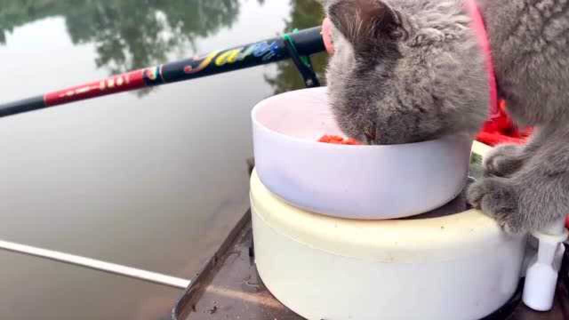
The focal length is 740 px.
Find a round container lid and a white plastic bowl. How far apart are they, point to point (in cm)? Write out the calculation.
Round container lid: pixel (382, 233), depth: about 41.1 cm
White plastic bowl: pixel (350, 164), depth: about 40.0 cm
Difference in the image plane: about 4.3 cm
Depth difference = 41.1 - 40.0 = 1.1 cm
Total distance = sqrt(difference in the image plane^2 + depth difference^2) = sqrt(4.3^2 + 1.1^2) = 4.4 cm
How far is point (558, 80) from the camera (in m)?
0.435
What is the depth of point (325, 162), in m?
0.404
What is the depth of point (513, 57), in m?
0.447
